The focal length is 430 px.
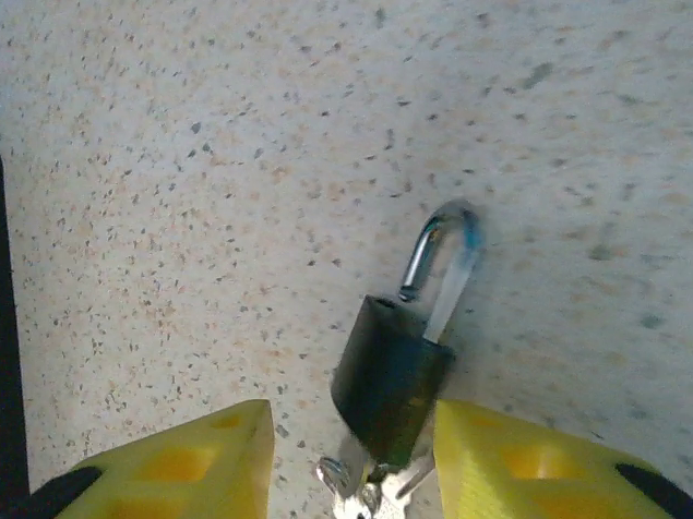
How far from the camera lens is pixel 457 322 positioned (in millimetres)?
108

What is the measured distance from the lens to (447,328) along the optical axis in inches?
4.29

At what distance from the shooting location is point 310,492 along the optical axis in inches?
4.95

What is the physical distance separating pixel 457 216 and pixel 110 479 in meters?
0.089

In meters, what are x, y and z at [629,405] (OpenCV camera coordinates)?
(0.061, 0.032, 0.091)

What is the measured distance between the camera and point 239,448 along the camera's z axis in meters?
0.069

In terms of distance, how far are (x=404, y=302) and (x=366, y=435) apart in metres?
0.035

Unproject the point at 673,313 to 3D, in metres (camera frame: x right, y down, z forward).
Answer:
(0.069, 0.011, 0.088)

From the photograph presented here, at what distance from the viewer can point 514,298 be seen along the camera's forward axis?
0.102m

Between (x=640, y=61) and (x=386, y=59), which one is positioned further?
(x=386, y=59)

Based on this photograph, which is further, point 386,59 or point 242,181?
point 242,181

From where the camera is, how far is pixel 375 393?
100mm

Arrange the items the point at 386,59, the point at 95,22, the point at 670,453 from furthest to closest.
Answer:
the point at 95,22 → the point at 386,59 → the point at 670,453

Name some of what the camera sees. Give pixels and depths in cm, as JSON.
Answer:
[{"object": "key", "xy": [362, 492], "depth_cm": 11.8}, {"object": "padlock", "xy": [392, 374], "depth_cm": 9.7}, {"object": "shackle", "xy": [419, 258], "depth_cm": 11.2}]

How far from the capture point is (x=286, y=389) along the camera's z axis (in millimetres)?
130

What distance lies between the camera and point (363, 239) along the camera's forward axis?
12.0cm

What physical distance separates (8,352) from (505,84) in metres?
0.233

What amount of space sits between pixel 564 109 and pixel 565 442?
0.237 feet
